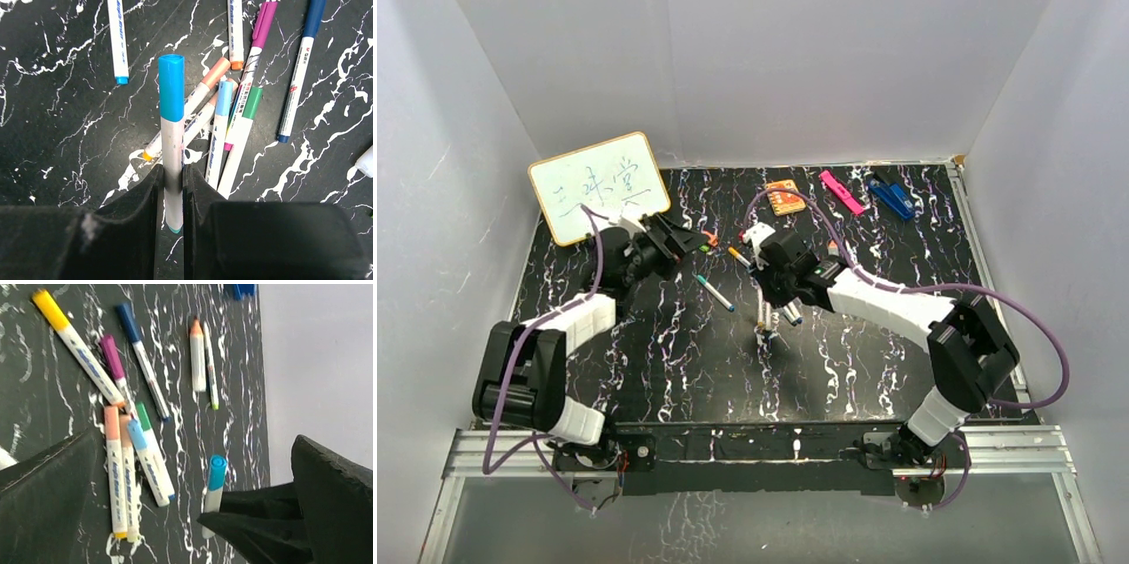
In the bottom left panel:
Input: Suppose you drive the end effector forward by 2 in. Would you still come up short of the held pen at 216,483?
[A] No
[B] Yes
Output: A
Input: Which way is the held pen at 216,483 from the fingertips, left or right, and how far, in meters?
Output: right by 0.017 m
